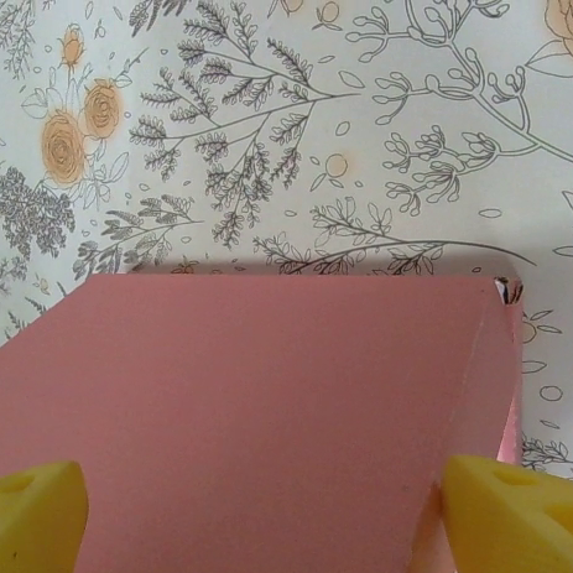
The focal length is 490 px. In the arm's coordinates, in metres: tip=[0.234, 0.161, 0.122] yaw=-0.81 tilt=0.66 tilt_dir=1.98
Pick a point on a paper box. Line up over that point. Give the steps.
Paper box: pixel (261, 427)
Going straight down, the gripper lands at: (326, 426)
Gap right in the picture ~ -0.017 m
Gap up in the picture ~ -0.005 m
Picture right, in the arm's axes = (cos(yaw), sin(yaw)) = (cos(-0.81), sin(-0.81)) = (0.689, -0.724)
Picture up, in the arm's axes = (-sin(yaw), cos(yaw)) = (0.724, 0.689)
Move = gap right * picture right + gap up * picture up = -0.017 * (0.689, -0.724) + (-0.005) * (0.724, 0.689) = (-0.015, 0.009) m
New position = tip + move = (0.234, 0.161) + (-0.015, 0.009) = (0.219, 0.170) m
Length of the move = sqrt((-0.015)**2 + 0.009**2) = 0.017 m
Lined up to begin with (within 0.02 m)? 0.017 < 0.02, so yes
